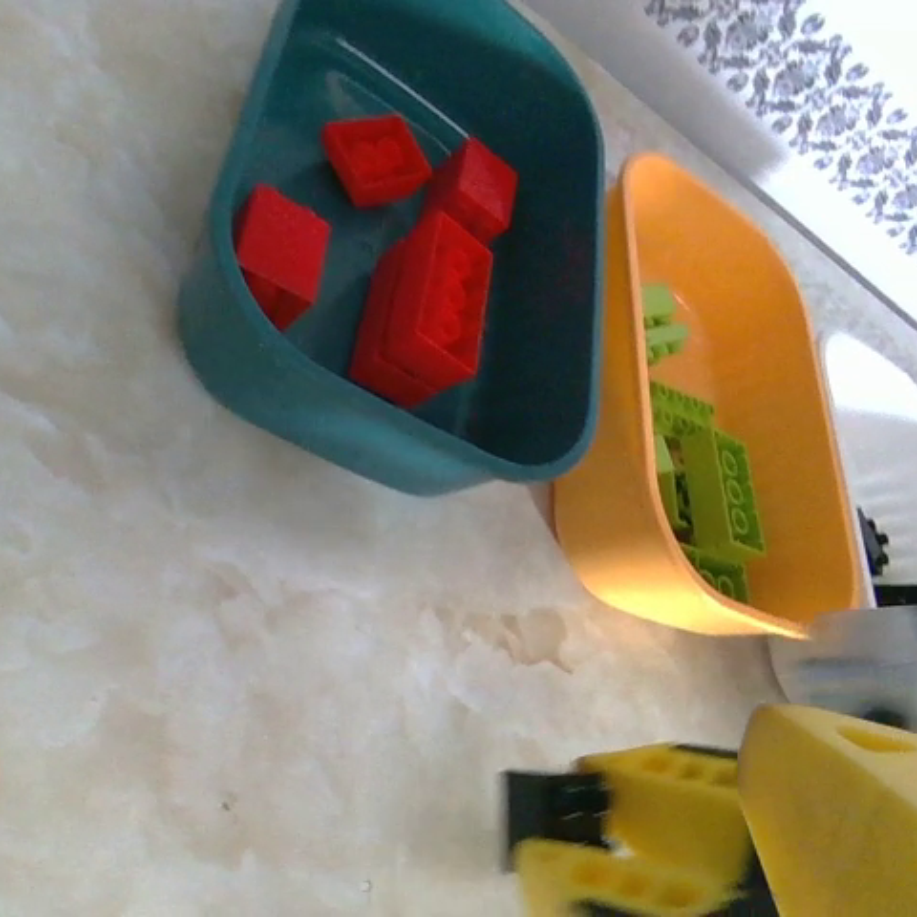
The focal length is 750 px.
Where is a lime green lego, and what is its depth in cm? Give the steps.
Position in the image: (717, 457)
Edge pixels: (708, 429), (732, 559)
Size in pixels = √((732 − 708)² + (559 − 429)²) = 132 px
Physical size ≈ 7.2 cm
Distance = focal length × physical size / size in pixels = 750 × 7.2 / 132 = 40.9 cm
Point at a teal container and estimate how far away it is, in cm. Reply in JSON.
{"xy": [467, 67], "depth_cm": 37.3}
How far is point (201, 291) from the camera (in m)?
0.240
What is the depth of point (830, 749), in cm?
7.7
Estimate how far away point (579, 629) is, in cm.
34.4
